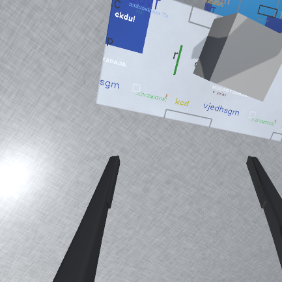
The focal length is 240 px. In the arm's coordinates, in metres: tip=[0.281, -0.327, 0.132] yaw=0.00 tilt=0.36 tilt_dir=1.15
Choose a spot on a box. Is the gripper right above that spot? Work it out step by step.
Box: at (167, 62)
Where the gripper would land: (159, 109)
Offset right in the picture ≈ 0.002 m
Offset up in the picture ≈ 0.050 m
Picture right, in the arm's axes = (cos(yaw), sin(yaw)) = (cos(0.00), sin(0.00)) = (1.000, 0.000)
Picture up, in the arm's axes = (-sin(yaw), cos(yaw)) = (0.000, 1.000)
Move = offset right * picture right + offset up * picture up = 0.002 * (1.000, 0.000) + 0.050 * (0.000, 1.000) = (0.002, 0.050) m
Goal = tip + move = (0.281, -0.327) + (0.002, 0.050) = (0.283, -0.277) m
Distance to move = sqrt(0.002^2 + 0.050^2) = 0.050 m
Lined up (within 0.02 m)? 0.050 >= 0.02, so no
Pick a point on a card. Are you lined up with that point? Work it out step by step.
Card: at (253, 0)
Where the gripper would land: (159, 109)
Offset right in the picture ≈ 0.091 m
Offset up in the picture ≈ 0.103 m
Picture right, in the arm's axes = (cos(yaw), sin(yaw)) = (cos(0.00), sin(0.00)) = (1.000, 0.000)
Picture up, in the arm's axes = (-sin(yaw), cos(yaw)) = (0.000, 1.000)
Move = offset right * picture right + offset up * picture up = 0.091 * (1.000, 0.000) + 0.103 * (0.000, 1.000) = (0.091, 0.103) m
Goal = tip + move = (0.281, -0.327) + (0.091, 0.103) = (0.372, -0.224) m
Distance to move = sqrt(0.091^2 + 0.103^2) = 0.137 m
Lined up (within 0.02 m)? 0.137 >= 0.02, so no
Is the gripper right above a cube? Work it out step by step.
Cube: at (242, 55)
Where the gripper would land: (159, 109)
Offset right in the picture ≈ 0.045 m
Offset up in the picture ≈ 0.057 m
Picture right, in the arm's axes = (cos(yaw), sin(yaw)) = (cos(0.00), sin(0.00)) = (1.000, 0.000)
Picture up, in the arm's axes = (-sin(yaw), cos(yaw)) = (0.000, 1.000)
Move = offset right * picture right + offset up * picture up = 0.045 * (1.000, 0.000) + 0.057 * (0.000, 1.000) = (0.045, 0.057) m
Goal = tip + move = (0.281, -0.327) + (0.045, 0.057) = (0.326, -0.270) m
Distance to move = sqrt(0.045^2 + 0.057^2) = 0.073 m
Lined up (within 0.02 m)? 0.073 >= 0.02, so no
